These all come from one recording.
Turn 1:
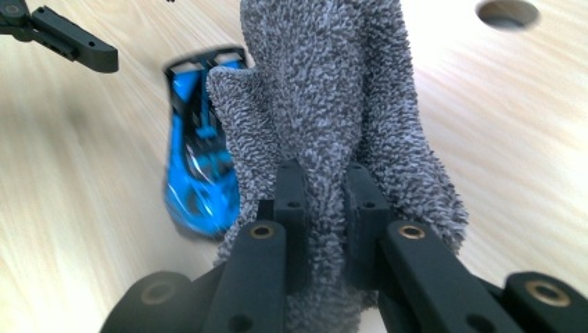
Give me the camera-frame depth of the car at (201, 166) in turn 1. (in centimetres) 19.4
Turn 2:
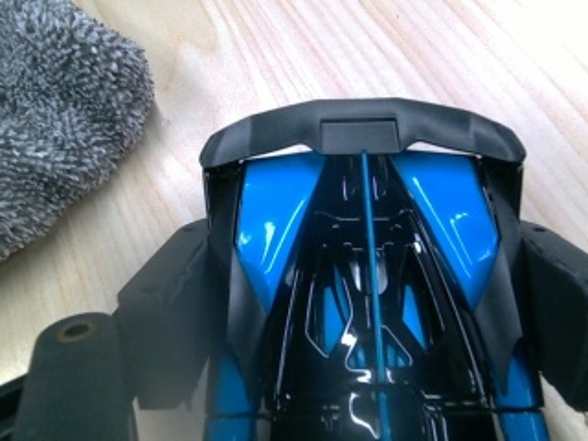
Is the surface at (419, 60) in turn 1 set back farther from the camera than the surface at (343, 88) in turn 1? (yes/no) Yes.
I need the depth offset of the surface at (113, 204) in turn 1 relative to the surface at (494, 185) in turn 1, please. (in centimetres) 3.1
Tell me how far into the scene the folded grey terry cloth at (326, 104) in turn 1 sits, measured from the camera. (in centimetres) 8.5
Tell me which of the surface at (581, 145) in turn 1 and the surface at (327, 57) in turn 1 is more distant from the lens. surface at (581, 145) in turn 1
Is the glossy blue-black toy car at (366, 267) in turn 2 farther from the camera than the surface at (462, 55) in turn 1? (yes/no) No.
